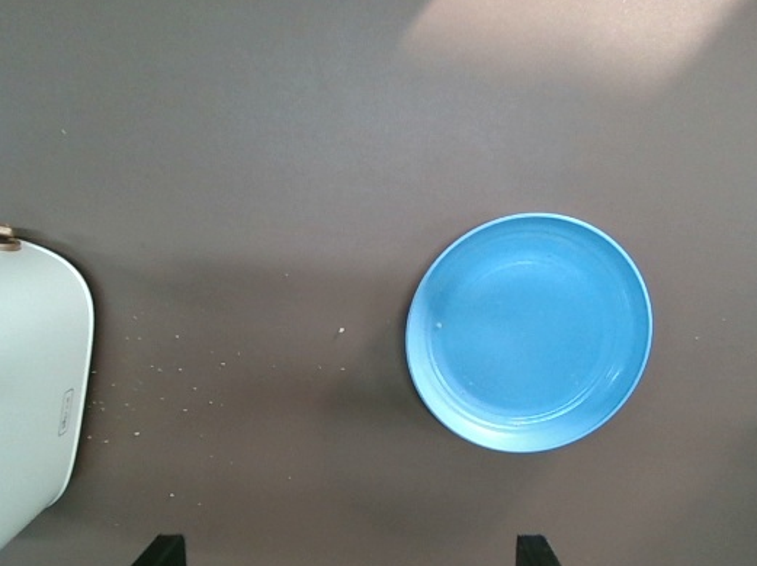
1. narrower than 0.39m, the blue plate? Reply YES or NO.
YES.
